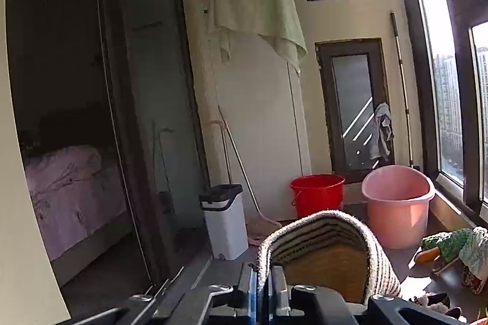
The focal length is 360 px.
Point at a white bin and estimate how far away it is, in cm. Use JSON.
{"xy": [221, 202], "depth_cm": 187.9}
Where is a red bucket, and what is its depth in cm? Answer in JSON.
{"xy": [320, 192], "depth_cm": 202.0}
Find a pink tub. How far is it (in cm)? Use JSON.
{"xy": [387, 207], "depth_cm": 175.4}
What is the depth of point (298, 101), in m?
2.208
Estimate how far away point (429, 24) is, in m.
1.861
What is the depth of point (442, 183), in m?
1.963
